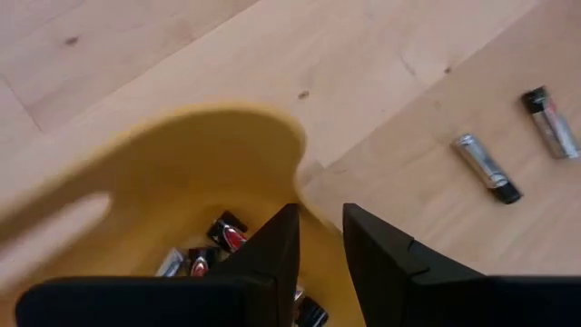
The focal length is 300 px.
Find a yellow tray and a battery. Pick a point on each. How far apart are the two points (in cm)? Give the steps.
Yellow tray: at (206, 163), depth ≈ 13.6 cm
Battery: at (473, 151), depth ≈ 15.9 cm
Gap across the image ≈ 13.8 cm
Depth gap = 15.9 − 13.6 = 2.3 cm
Total distance = √(gap across the image² + depth gap²) = √(13.8² + 2.3²) = 14.0 cm
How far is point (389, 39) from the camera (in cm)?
15.9
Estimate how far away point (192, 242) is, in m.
0.137
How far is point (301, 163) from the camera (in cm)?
14.9
